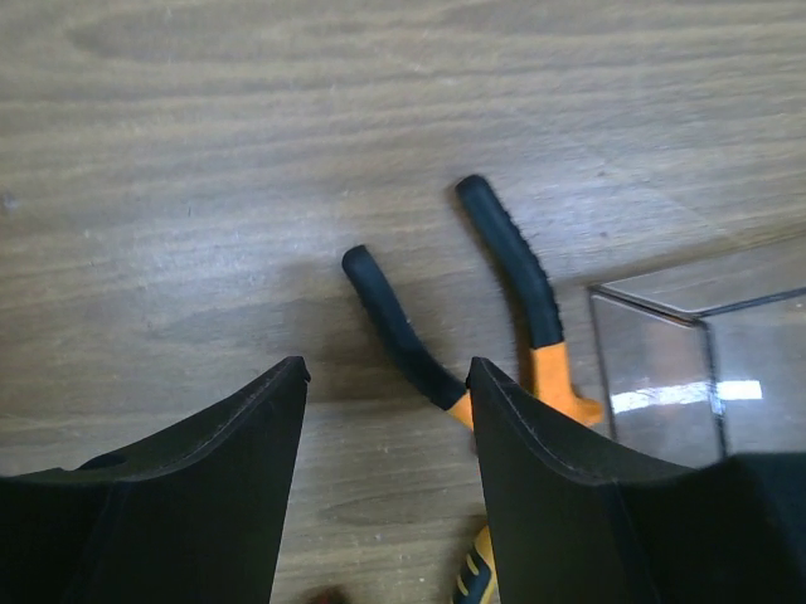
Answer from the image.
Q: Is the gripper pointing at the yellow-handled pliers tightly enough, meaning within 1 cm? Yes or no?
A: No.
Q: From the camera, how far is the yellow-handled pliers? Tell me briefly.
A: Roughly 16.7 cm.
